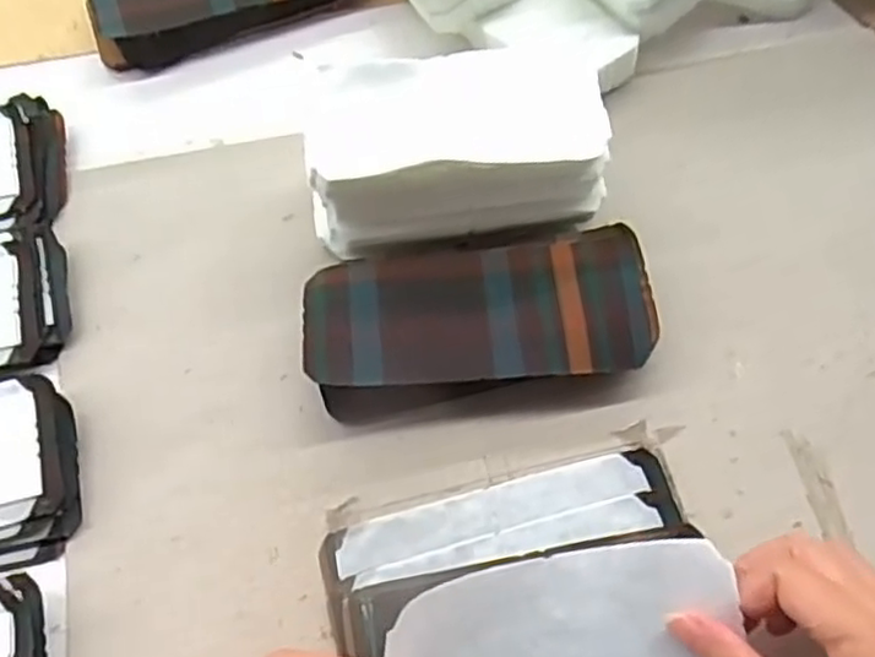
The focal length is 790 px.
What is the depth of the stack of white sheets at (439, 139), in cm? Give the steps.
Opposite edges: (306, 169), (609, 118)
Real span ≈ 16.5 cm
Apparent span = √((609 − 306)² + (169 − 118)²) = 307 px
Depth = focal length × real span ÷ apparent span = 790 × 16.5 ÷ 307 = 42.5 cm
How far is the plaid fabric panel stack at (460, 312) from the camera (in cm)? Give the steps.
Opposite edges: (302, 352), (650, 283)
Real span ≈ 18.1 cm
Apparent span = √((650 − 302)² + (352 − 283)²) = 355 px
Depth = focal length × real span ÷ apparent span = 790 × 18.1 ÷ 355 = 40.3 cm
